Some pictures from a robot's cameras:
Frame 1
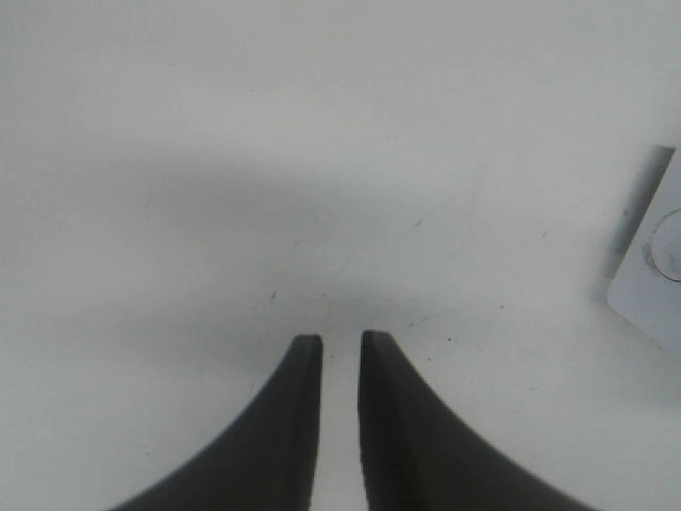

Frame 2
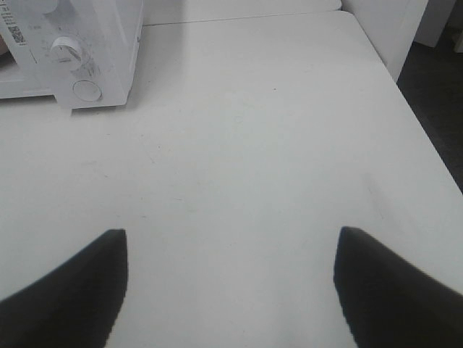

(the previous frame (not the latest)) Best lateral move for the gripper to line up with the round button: right.
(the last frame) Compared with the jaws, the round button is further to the left in the image.
